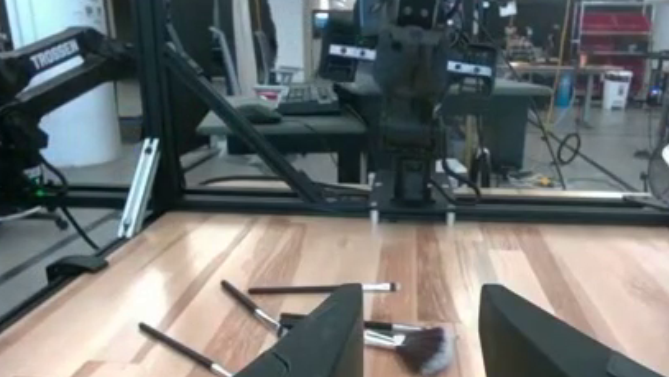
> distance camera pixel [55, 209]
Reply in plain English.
Seen from the camera, pixel [55, 209] lies at a depth of 81.9 cm.
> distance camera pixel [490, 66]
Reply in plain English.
Seen from the camera, pixel [490, 66] lies at a depth of 57.5 cm.
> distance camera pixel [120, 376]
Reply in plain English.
Seen from the camera, pixel [120, 376] lies at a depth of 40.5 cm.
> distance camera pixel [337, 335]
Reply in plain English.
Seen from the camera, pixel [337, 335] lies at a depth of 7.9 cm.
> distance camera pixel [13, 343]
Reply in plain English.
Seen from the camera, pixel [13, 343] lies at a depth of 45.3 cm.
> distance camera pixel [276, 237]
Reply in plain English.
Seen from the camera, pixel [276, 237] lies at a depth of 67.4 cm.
